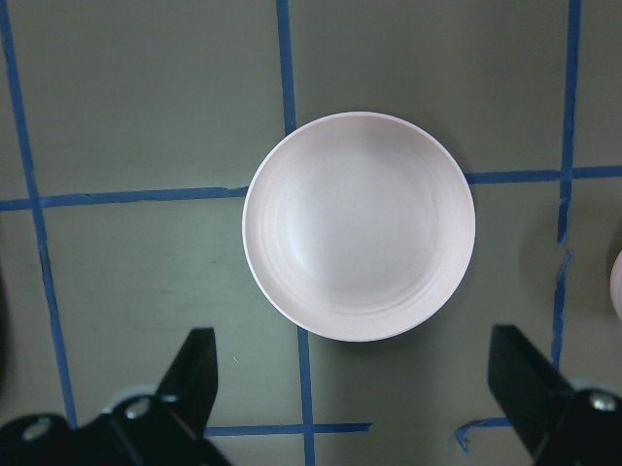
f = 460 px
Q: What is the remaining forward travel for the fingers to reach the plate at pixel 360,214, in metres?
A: about 0.26 metres
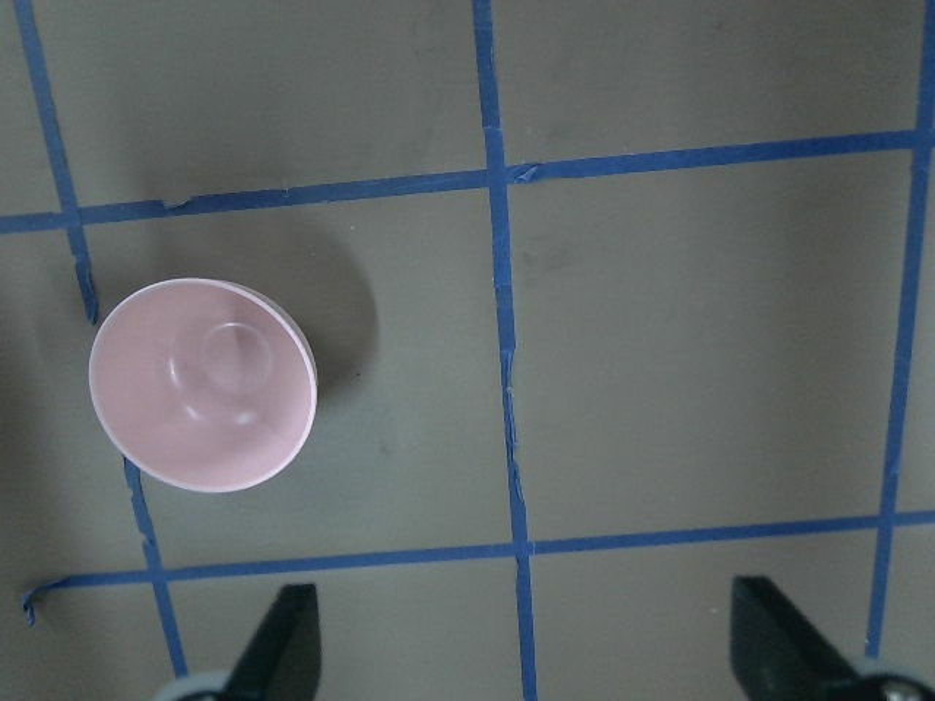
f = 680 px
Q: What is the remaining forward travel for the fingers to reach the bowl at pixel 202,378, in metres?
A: about 0.26 metres
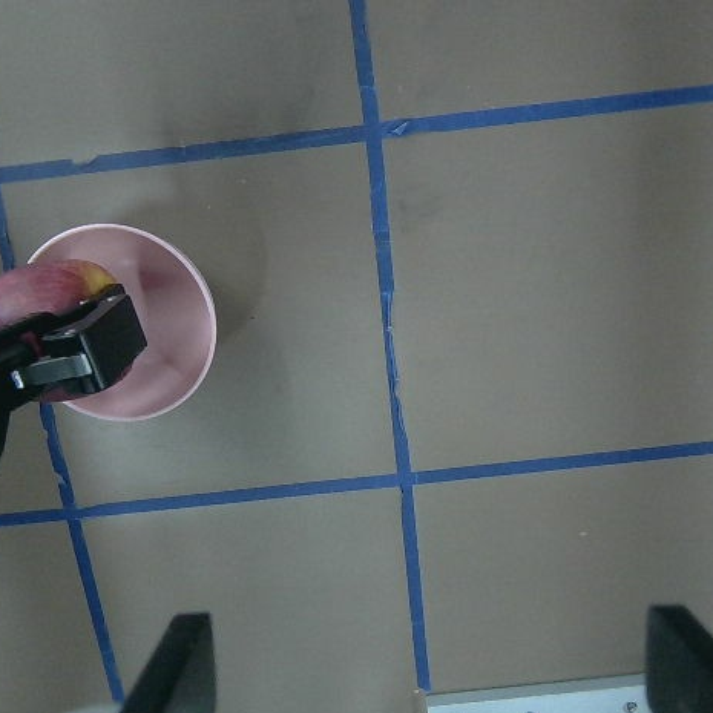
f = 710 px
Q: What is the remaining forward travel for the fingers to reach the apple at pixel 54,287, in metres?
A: about 0.21 metres
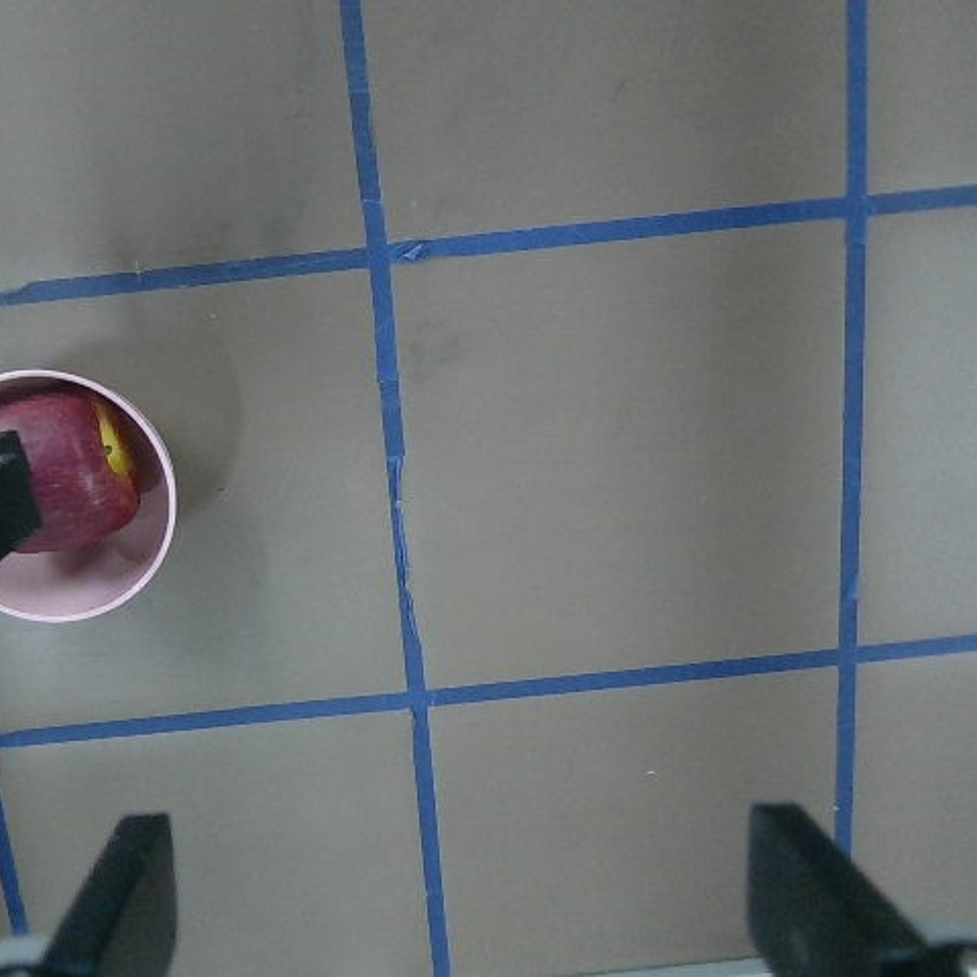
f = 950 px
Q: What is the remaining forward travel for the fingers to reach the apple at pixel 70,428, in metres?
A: about 0.27 metres
